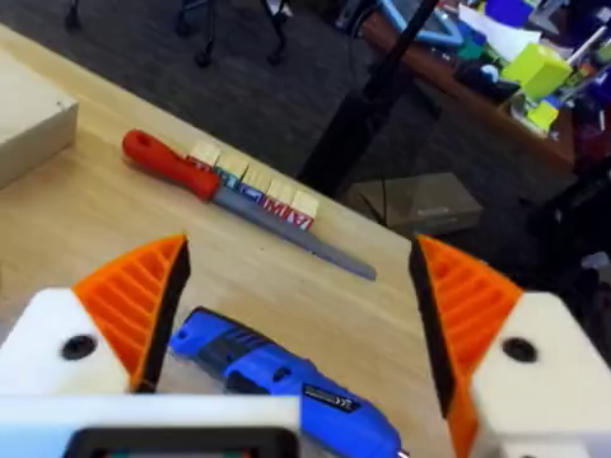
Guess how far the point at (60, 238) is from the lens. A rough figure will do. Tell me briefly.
The camera is 40 centimeters from the point at (60, 238).

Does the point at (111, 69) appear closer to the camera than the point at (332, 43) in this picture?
yes

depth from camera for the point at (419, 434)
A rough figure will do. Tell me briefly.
Somewhere near 44 centimeters.

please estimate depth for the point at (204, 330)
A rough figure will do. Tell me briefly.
The depth is 37 centimeters.

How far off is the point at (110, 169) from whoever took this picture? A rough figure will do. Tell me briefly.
Estimated at 46 centimeters.

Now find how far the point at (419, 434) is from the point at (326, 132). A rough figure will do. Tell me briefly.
Just about 127 centimeters.

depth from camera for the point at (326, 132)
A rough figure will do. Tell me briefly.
Roughly 159 centimeters.

